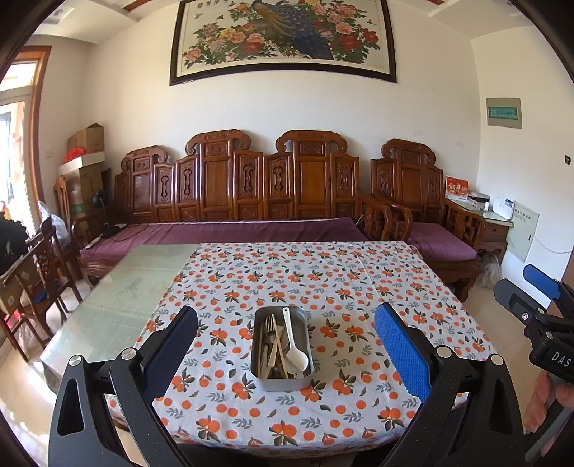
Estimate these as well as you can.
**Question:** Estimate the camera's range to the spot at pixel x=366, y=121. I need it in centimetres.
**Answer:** approx. 141.5 cm

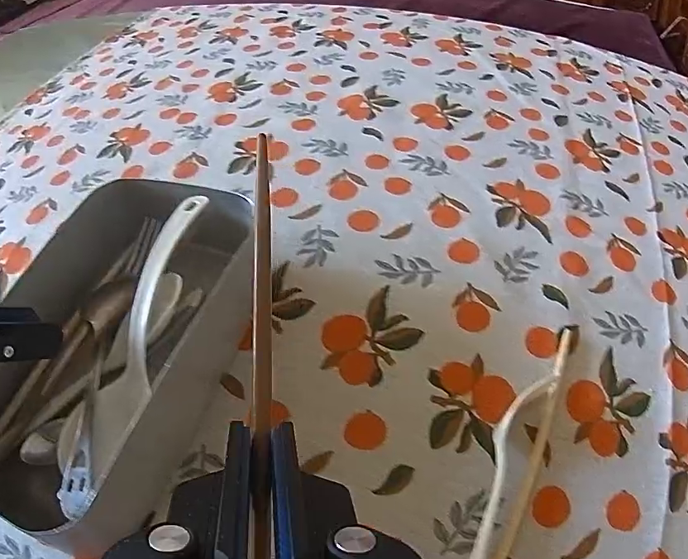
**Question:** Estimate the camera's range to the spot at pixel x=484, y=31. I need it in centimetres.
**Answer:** approx. 56.6 cm

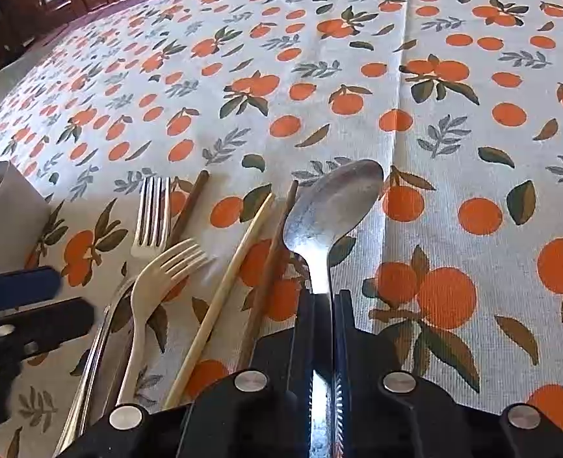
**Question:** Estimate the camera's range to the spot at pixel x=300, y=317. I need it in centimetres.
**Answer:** approx. 10.6 cm

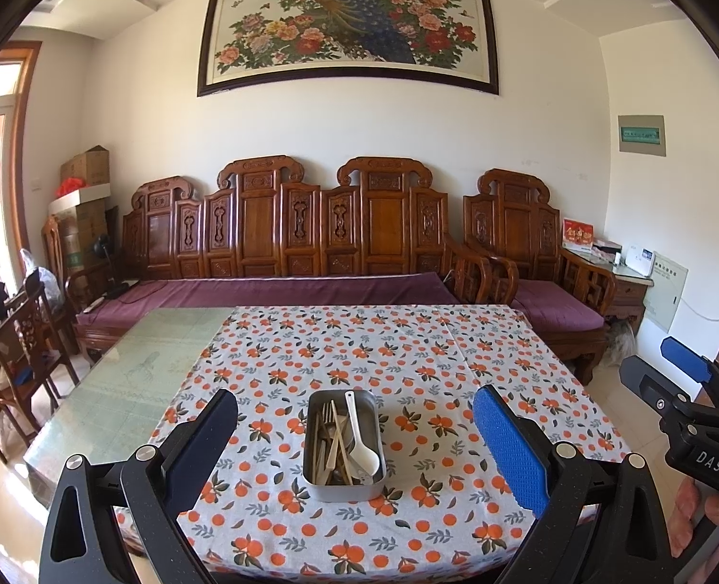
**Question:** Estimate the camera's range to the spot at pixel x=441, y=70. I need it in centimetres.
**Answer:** approx. 129.4 cm

